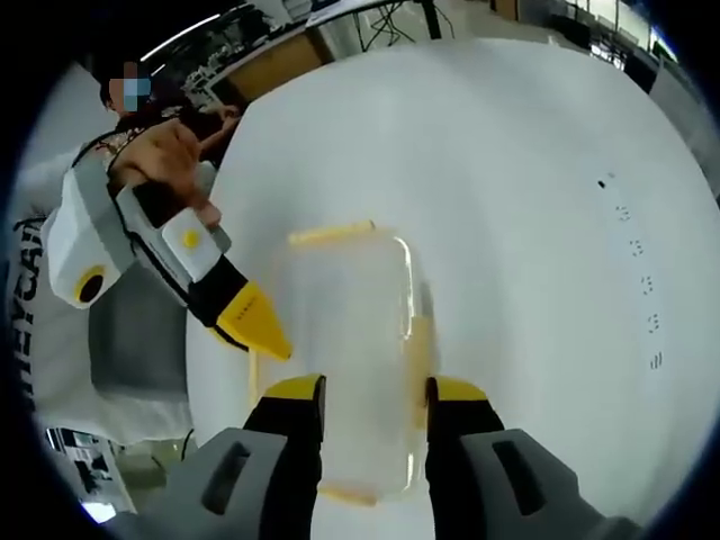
Of point x=521, y=401 and point x=548, y=127, the more distant from the viewpoint is point x=548, y=127.
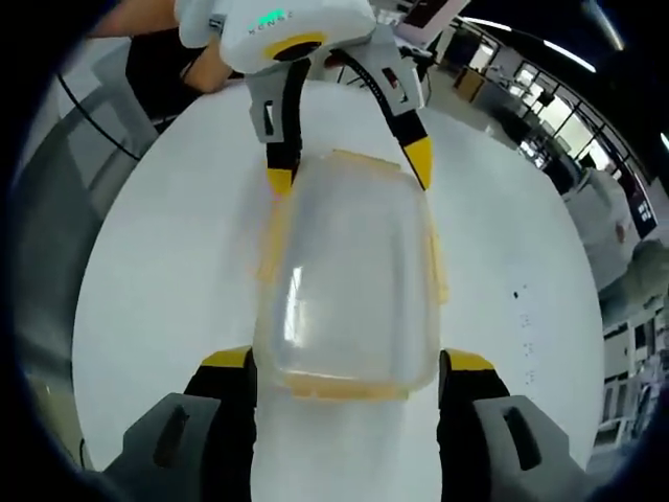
Of point x=315, y=302 and point x=465, y=172, the more distant from the viewpoint is point x=465, y=172.
